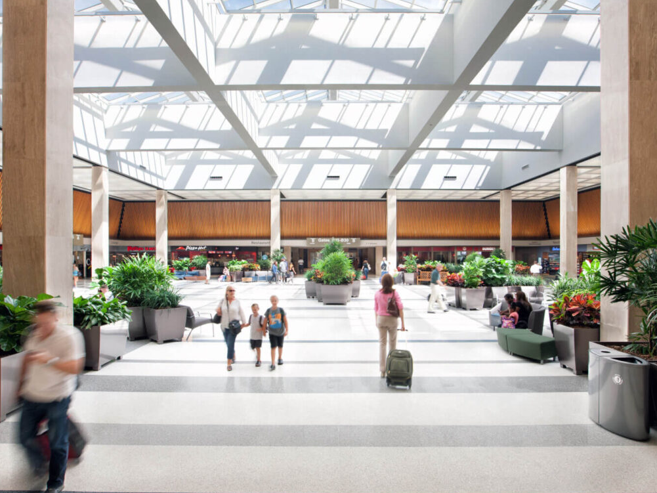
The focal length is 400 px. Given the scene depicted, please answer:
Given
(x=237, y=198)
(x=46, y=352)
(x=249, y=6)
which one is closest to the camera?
(x=46, y=352)

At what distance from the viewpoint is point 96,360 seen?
238 inches

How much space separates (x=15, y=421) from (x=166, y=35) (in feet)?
24.2

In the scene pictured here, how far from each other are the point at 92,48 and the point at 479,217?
95.5 feet

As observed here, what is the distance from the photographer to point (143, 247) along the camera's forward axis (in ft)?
112

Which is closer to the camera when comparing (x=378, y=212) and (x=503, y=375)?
(x=503, y=375)

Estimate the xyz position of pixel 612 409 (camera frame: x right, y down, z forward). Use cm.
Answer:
(285, 163, 393)

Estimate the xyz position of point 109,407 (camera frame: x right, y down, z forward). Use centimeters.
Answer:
(-255, 188, 456)

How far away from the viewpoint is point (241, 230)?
109 feet

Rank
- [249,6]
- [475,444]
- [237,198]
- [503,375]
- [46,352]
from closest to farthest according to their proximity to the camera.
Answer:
[46,352], [475,444], [503,375], [249,6], [237,198]

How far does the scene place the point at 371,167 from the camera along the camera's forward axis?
26073 mm

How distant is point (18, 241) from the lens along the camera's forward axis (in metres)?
5.66

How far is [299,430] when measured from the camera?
395cm

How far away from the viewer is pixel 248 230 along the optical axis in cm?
3322

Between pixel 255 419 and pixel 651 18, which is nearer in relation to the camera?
pixel 255 419

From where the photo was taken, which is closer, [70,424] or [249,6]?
[70,424]

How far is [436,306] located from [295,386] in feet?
32.7

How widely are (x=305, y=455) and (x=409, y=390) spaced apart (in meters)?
2.14

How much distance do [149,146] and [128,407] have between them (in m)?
16.9

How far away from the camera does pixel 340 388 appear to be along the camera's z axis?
5.23m

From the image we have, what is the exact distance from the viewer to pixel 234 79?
10.7 meters

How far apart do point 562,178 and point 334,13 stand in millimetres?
14486

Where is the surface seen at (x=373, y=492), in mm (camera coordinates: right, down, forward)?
(339, 1838, 2917)
